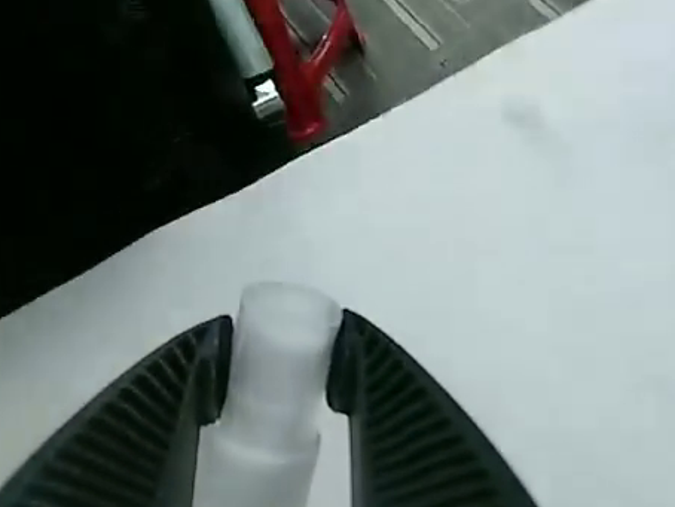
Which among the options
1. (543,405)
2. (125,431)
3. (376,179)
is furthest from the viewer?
(376,179)

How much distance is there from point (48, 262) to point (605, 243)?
1.436 feet

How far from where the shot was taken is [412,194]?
461mm

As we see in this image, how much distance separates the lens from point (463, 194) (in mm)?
451

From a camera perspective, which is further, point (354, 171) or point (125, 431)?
point (354, 171)

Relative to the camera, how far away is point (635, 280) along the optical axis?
1.291 feet

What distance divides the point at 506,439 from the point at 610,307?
0.321 feet

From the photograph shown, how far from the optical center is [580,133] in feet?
1.500

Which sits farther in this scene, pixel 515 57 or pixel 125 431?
pixel 515 57

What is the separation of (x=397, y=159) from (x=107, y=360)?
0.243 m

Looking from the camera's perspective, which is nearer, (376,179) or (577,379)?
(577,379)

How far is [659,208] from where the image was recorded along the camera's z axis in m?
0.415

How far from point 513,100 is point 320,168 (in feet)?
0.476

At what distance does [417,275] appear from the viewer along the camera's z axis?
1.396 ft

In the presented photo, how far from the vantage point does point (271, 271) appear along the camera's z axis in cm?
45.1

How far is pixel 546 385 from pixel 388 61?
127.9cm

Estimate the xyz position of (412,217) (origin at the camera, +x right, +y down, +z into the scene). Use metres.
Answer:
(0.050, -0.024, 0.450)

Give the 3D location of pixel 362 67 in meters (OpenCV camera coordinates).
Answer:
(0.056, -0.427, 1.551)

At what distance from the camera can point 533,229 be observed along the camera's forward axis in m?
0.425

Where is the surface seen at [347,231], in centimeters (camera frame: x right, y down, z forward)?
(0.6, -1.5, 45.6)

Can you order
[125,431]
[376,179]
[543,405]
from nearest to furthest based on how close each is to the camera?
[125,431], [543,405], [376,179]

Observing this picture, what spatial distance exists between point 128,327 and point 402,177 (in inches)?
8.49

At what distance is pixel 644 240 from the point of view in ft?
1.331
